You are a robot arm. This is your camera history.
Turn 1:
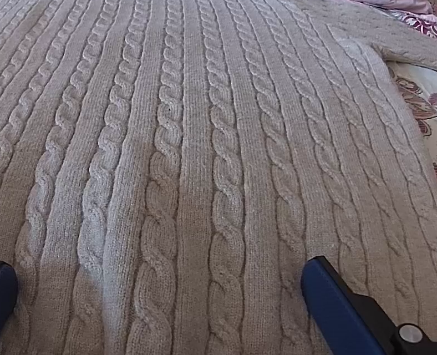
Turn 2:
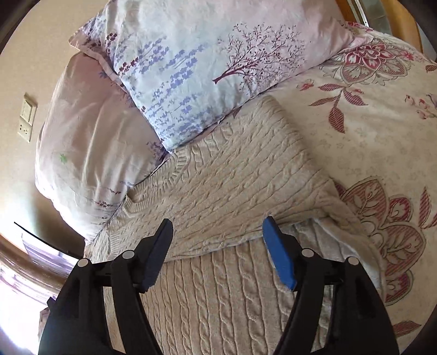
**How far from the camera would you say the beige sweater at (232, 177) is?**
0.176 metres

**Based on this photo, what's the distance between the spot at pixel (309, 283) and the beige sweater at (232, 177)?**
0.134 metres

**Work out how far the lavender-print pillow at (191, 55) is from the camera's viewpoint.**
0.178 metres

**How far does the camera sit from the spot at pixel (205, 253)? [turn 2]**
0.149 metres

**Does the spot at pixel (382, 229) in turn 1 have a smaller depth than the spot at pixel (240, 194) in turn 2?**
yes

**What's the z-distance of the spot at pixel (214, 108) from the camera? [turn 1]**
0.150 metres

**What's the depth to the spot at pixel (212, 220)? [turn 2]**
0.164 metres

